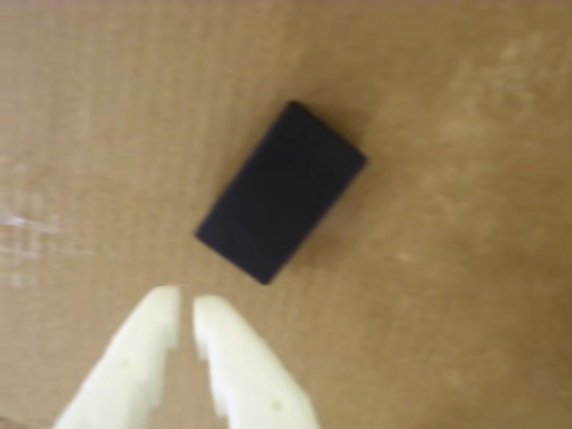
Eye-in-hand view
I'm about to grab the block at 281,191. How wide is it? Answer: 2.2 cm
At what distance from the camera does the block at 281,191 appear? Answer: 17.9 cm
